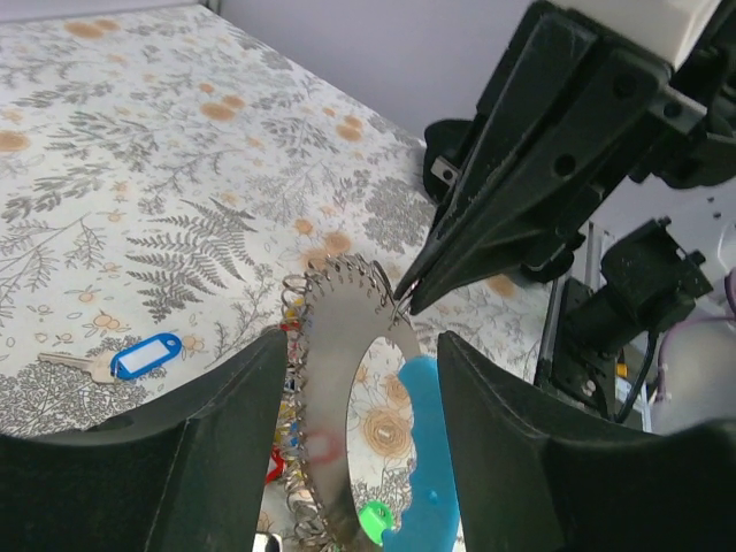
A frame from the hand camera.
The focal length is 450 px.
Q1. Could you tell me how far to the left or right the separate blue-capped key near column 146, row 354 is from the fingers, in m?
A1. 0.15 to the left

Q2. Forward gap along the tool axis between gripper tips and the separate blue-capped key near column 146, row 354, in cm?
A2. 8

